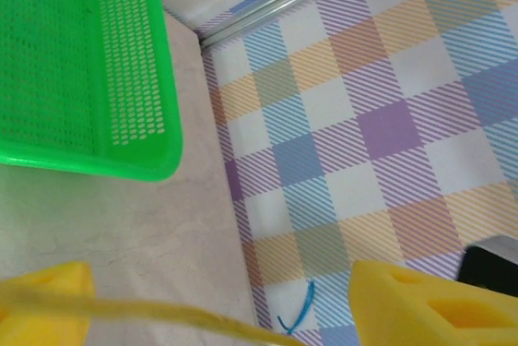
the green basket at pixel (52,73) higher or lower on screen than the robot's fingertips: higher
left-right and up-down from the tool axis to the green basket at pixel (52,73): left by 0.186 m; down by 0.034 m
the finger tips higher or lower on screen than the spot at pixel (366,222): lower
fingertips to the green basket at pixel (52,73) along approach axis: 0.330 m
